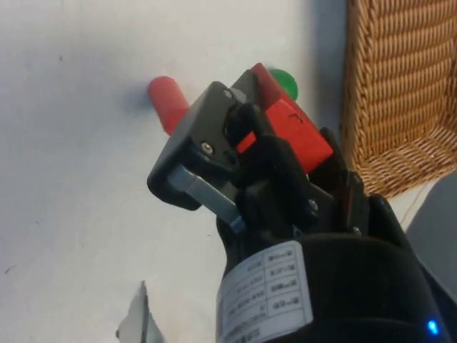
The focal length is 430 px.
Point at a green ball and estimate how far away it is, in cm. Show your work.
Location: (284, 78)
Opposite edges: (276, 68), (297, 94)
Apparent size = √((297 − 276)² + (94 − 68)²) = 33 px
True size ≈ 3.2 cm
Depth = focal length × true size / apparent size = 430 × 3.2 / 33 = 41.7 cm
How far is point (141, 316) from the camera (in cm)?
59.1
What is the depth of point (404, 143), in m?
0.556
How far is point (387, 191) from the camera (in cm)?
52.2
